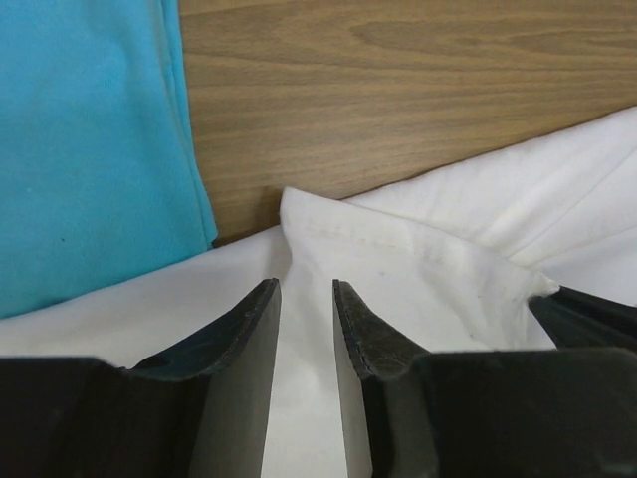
closest to lens, point <172, 55> or point <321, 414>	point <172, 55>
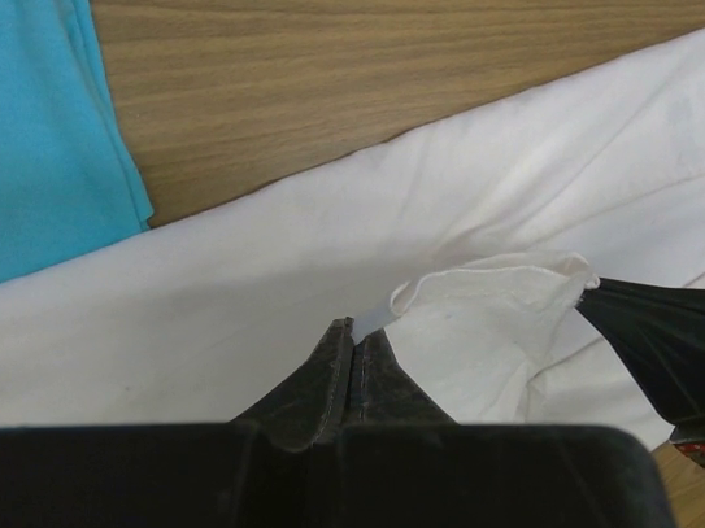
closest to lens, point <548, 317> or point <133, 395>	point <133, 395>
